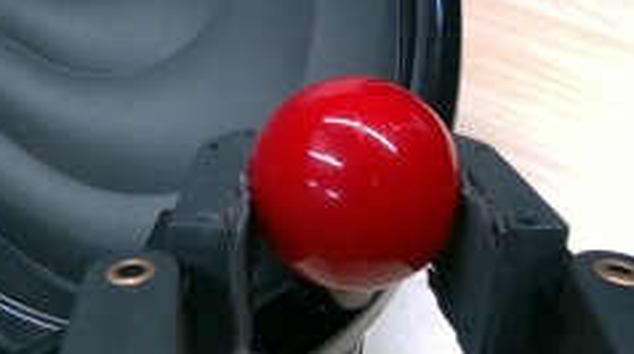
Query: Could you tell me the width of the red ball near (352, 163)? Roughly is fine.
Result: 0.03m
